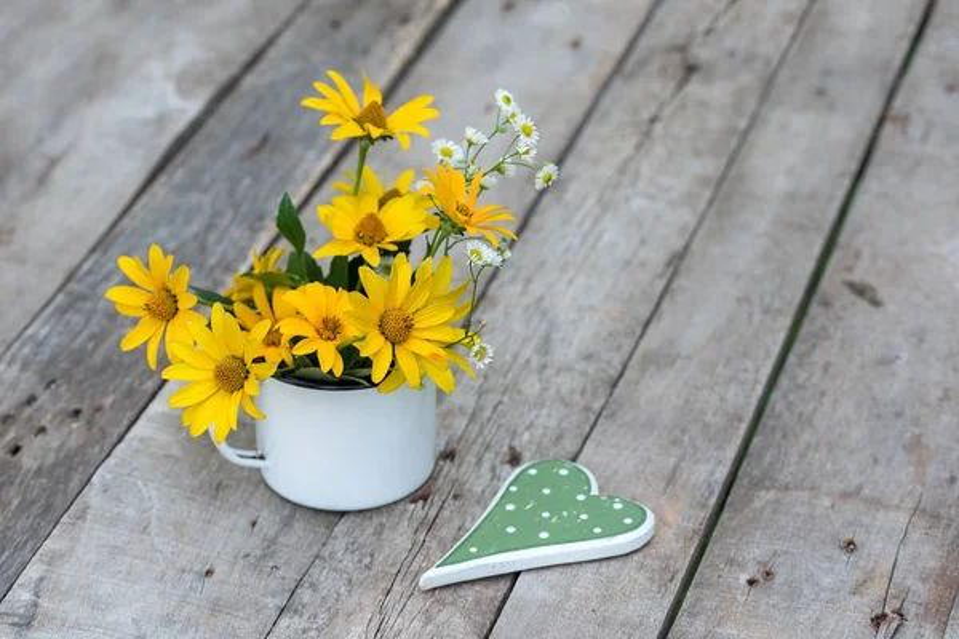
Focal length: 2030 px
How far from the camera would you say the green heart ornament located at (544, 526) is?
roughly 882 mm
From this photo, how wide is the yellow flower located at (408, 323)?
roughly 53 mm
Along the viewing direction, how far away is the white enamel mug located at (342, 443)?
roughly 861 mm
